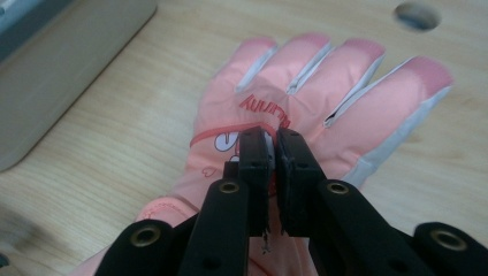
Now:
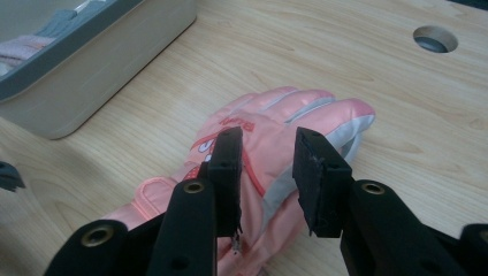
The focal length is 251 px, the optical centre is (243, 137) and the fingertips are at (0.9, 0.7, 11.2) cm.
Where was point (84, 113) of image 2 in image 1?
[31, 136]
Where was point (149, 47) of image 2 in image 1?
[104, 48]
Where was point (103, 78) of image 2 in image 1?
[49, 92]
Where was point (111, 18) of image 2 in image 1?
[49, 16]
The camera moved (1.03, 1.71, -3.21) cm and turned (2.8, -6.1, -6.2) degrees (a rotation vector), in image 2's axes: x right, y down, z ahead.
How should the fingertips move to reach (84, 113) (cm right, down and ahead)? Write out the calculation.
In image 1: (31, 136)
Lens distortion: small
With the camera's turn undone = (31, 136) rotated by (-2.8, 6.1, 6.2) degrees = (74, 128)
Disparity in y = 128 - 113 = 15 px
Pixels from centre = 128 - 137 = -9 px
Depth = (focal length * move down - pixels from centre * move ahead) / disparity = (251 * 1.71 - (-9) * (-3.21)) / 15 = (429.21 - 28.89) / 15 = 400.32 / 15 = 26.7 cm
Right of the camera ≈ -17.1 cm
Down from the camera ≈ -2.6 cm
From the fingertips = (right, down, depth) - fingertips = (-17.1, -2.6, 26.7) - (0.9, 0.7, 11.2) = (-18.0, -3.3, 15.5) cm
Would closing now pinch that exact spot? no
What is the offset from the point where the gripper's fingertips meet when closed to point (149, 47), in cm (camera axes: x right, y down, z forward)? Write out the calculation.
In image 1: (104, 48)
Lens distortion: small
With the camera's turn undone = (104, 48) rotated by (-2.8, 6.1, 6.2) degrees = (148, 53)
Disparity in y = 53 - 47 = 6 px, too small to triangulate
Depth ≈ 29.1 cm
Right of the camera = (x - centre x) * depth / focal length = (149 - 243) * 29.1 / 251 = -10.9 cm
Down from the camera = (y - centre y) * depth / focal length = (47 - 137) * 29.1 / 251 = -10.4 cm
From the fingertips = (right, down, depth) - fingertips = (-10.9, -10.4, 29.1) - (0.9, 0.7, 11.2) = (-11.8, -11.1, 17.9) cm
Would closing now pinch that exact spot? no
